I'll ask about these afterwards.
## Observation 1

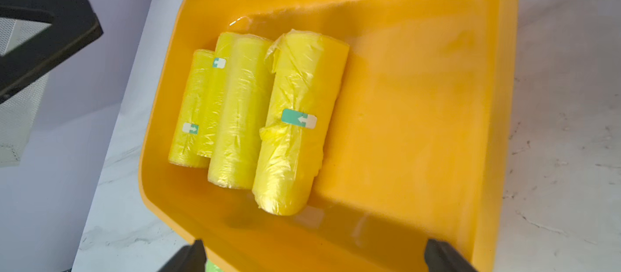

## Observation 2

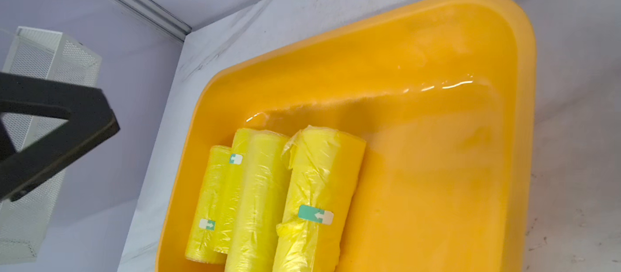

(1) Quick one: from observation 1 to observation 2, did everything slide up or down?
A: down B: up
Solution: A: down
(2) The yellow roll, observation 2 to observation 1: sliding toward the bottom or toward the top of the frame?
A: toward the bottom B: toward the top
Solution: B: toward the top
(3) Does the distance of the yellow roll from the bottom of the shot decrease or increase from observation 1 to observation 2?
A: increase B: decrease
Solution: B: decrease
